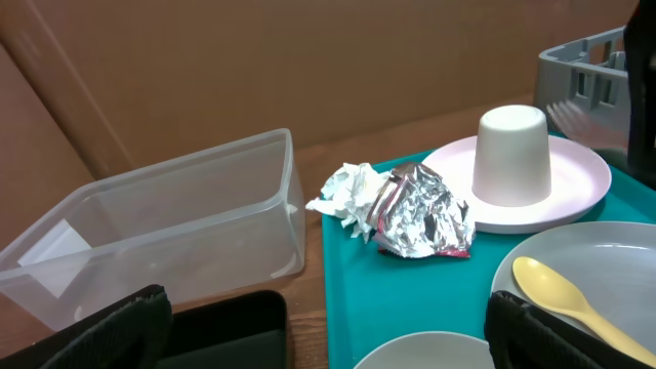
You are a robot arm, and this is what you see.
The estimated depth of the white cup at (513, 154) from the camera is 31.1 centimetres.
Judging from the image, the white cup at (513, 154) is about 10.1 centimetres long.
